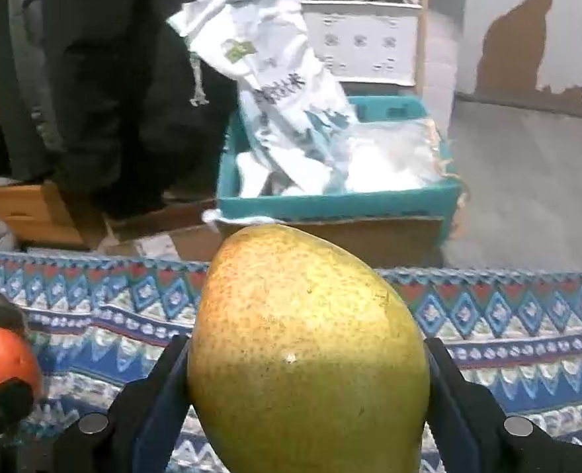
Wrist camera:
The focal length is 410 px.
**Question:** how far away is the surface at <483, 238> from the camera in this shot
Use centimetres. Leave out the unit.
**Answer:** 97.7

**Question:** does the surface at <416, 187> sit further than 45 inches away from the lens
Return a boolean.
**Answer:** false

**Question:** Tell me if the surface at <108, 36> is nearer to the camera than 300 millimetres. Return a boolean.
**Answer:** false

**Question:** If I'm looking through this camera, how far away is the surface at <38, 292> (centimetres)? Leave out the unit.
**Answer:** 43.0

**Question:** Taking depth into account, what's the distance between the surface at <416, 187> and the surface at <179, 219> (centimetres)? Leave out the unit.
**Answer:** 51.2

